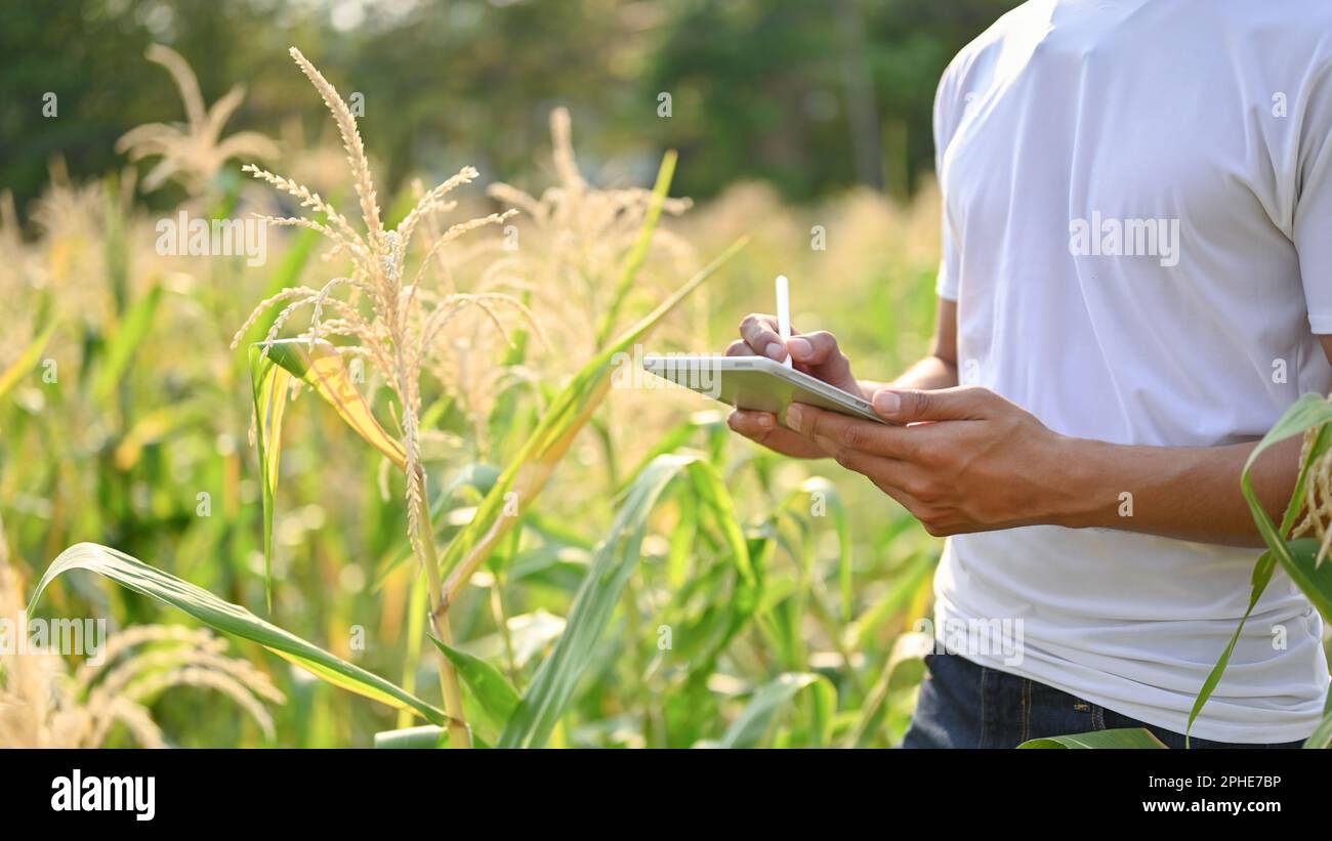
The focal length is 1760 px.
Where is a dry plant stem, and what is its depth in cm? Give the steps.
Position in the image: (443, 630)
Endpoints: (418, 465), (461, 747)
Span in the image = √((461 - 418)² + (747 - 465)²) = 285 px
Real span ≈ 21.1 cm
Depth = focal length × real span / span in the image = 1760 × 21.1 / 285 = 130.3 cm
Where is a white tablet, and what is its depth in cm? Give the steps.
Position in the image: (758, 385)
Endpoints: (643, 361), (886, 422)
Span in the image = √((886 - 643)² + (422 - 361)²) = 251 px
Real span ≈ 17.7 cm
Depth = focal length × real span / span in the image = 1760 × 17.7 / 251 = 124.1 cm
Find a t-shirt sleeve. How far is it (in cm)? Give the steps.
Position in the image: (940, 146)
Endpoints: (945, 70), (947, 298)
Span in the image = √((947 - 945)² + (298 - 70)²) = 228 px
Real span ≈ 20.2 cm
Depth = focal length × real span / span in the image = 1760 × 20.2 / 228 = 155.9 cm
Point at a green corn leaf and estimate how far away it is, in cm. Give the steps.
Position in the image: (232, 623)
Endpoints: (65, 551), (444, 715)
Span in the image = √((444 - 65)² + (715 - 551)²) = 413 px
Real span ≈ 28.8 cm
Depth = focal length × real span / span in the image = 1760 × 28.8 / 413 = 122.7 cm
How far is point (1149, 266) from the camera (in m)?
1.269
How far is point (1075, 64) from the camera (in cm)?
133.3
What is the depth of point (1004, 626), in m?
1.390
